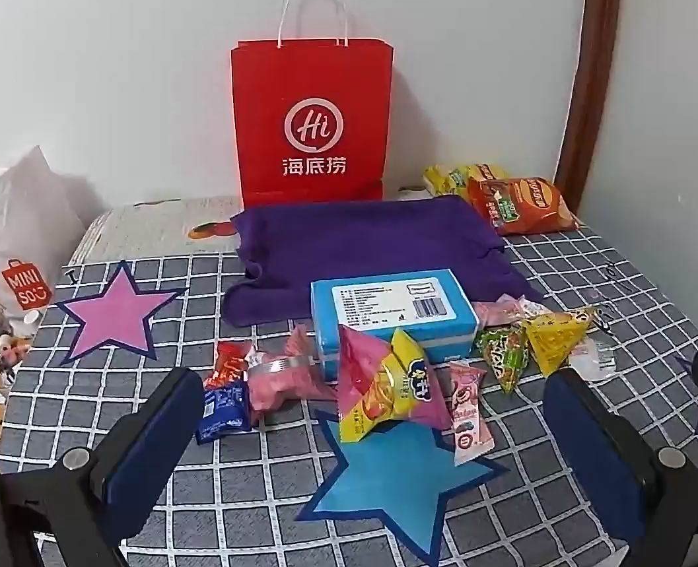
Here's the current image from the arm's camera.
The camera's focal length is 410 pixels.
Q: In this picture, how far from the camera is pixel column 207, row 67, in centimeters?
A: Around 55.7 centimeters.
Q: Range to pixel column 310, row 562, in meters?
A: Roughly 0.245 meters.
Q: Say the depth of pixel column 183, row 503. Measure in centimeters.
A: It's roughly 27.3 centimeters from the lens.
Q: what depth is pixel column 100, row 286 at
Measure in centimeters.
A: Depth: 47.7 centimeters.
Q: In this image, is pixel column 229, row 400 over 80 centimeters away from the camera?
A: No
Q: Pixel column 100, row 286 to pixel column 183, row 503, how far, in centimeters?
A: It comes to 33.3 centimeters.
